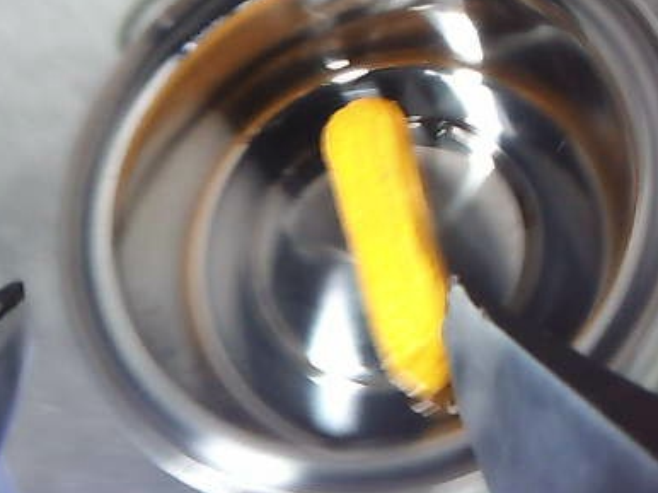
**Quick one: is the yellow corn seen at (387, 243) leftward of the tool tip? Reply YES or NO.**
NO

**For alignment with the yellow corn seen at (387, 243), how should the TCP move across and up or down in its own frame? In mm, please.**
64 mm right, 81 mm down.

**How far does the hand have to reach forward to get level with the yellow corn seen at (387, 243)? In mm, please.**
About 175 mm.

